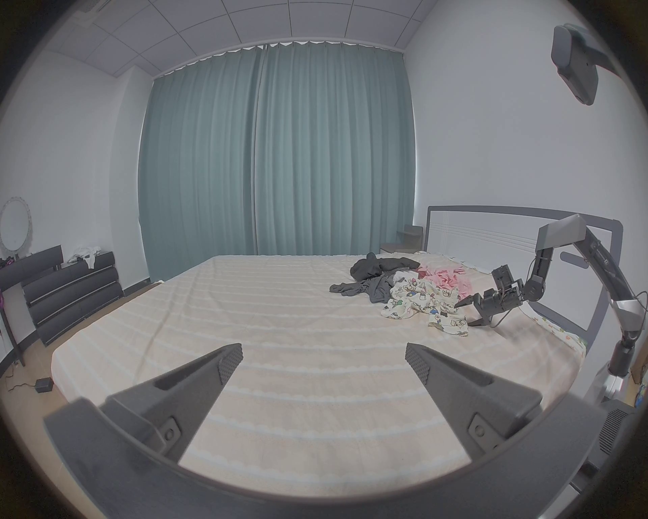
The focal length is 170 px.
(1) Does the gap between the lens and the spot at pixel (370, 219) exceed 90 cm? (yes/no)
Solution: yes
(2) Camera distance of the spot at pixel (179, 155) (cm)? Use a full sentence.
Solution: The camera sees the spot at pixel (179, 155) at a depth of 144.3 cm.
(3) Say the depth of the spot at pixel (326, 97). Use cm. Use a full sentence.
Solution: The depth of the spot at pixel (326, 97) is 140.0 cm.
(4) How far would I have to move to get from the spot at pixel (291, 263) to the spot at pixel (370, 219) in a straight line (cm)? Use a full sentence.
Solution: As the crow flies, the spot at pixel (291, 263) to the spot at pixel (370, 219) is 98.2 cm.
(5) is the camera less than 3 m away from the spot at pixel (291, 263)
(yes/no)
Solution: yes
